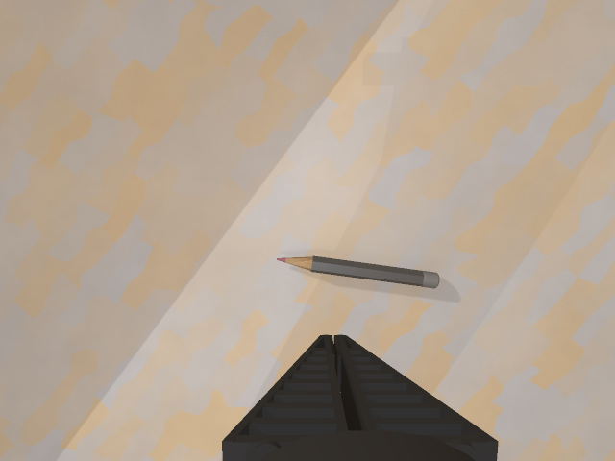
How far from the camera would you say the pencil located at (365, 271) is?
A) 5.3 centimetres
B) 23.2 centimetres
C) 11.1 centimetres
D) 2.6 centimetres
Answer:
B
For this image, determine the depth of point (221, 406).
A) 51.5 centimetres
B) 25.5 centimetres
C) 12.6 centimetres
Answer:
B
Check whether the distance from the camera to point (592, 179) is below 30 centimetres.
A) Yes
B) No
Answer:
A
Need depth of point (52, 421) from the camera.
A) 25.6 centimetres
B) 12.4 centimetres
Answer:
A
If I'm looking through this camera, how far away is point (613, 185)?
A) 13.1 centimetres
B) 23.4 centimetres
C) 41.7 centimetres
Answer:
B
